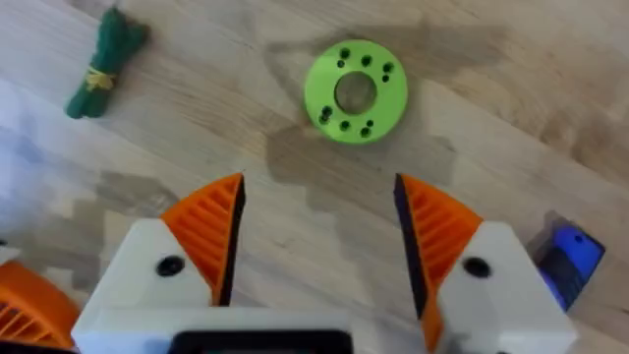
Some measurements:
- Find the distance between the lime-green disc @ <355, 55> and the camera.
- 0.301 meters
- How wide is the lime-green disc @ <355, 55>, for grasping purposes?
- 0.088 meters
